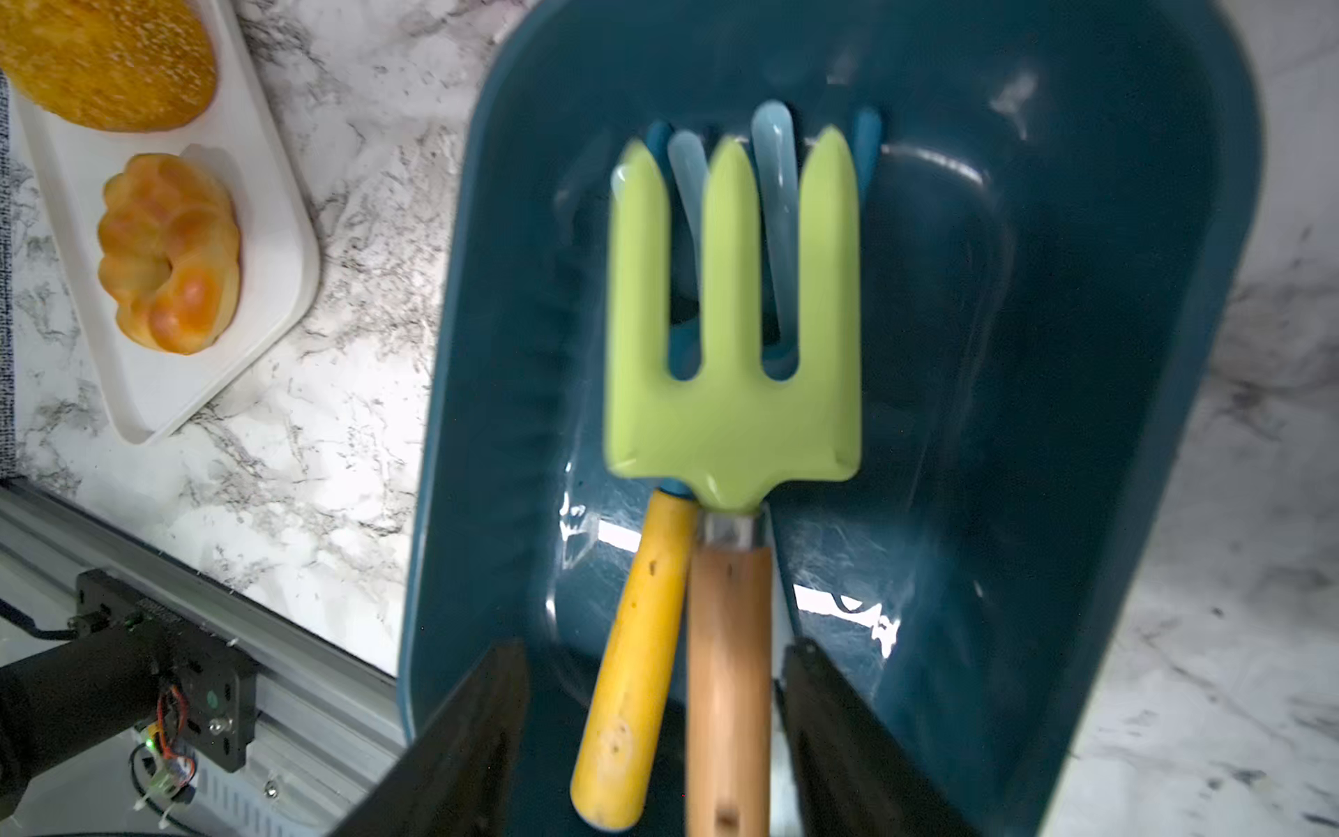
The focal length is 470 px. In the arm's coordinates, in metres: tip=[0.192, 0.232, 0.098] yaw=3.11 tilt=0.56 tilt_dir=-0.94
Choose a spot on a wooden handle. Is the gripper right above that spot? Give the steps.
Wooden handle: pixel (732, 577)
Going straight down, the gripper lands at: (704, 598)
Gap right in the picture ≈ 0.008 m
Gap up in the picture ≈ 0.006 m
Picture right, in the arm's axes = (cos(yaw), sin(yaw)) = (cos(3.11), sin(3.11)) = (-1.000, 0.032)
Picture up, in the arm's axes = (-sin(yaw), cos(yaw)) = (-0.032, -1.000)
Move = gap right × picture right + gap up × picture up = 0.008 × (-1.000, 0.032) + 0.006 × (-0.032, -1.000) = (-0.008, -0.006) m
New position = tip + move = (0.192, 0.232) + (-0.008, -0.006) = (0.184, 0.226) m
Length of the move = √((-0.008)² + (-0.006)²) = 0.010 m
Lined up (within 0.02 m)? 0.010 < 0.02, so yes
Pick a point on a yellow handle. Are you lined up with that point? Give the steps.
Yellow handle: pixel (616, 757)
Going straight down, the gripper lands at: (704, 598)
Gap right in the picture ≈ -0.026 m
Gap up in the picture ≈ -0.049 m
Picture right, in the arm's axes = (cos(yaw), sin(yaw)) = (cos(3.11), sin(3.11)) = (-1.000, 0.032)
Picture up, in the arm's axes = (-sin(yaw), cos(yaw)) = (-0.032, -1.000)
Move = gap right × picture right + gap up × picture up = -0.026 × (-1.000, 0.032) + (-0.049) × (-0.032, -1.000) = (0.028, 0.048) m
New position = tip + move = (0.192, 0.232) + (0.028, 0.048) = (0.220, 0.280) m
Length of the move = √(0.028² + 0.048²) = 0.056 m
Lined up (within 0.02 m)? 0.056 ≥ 0.02, so no
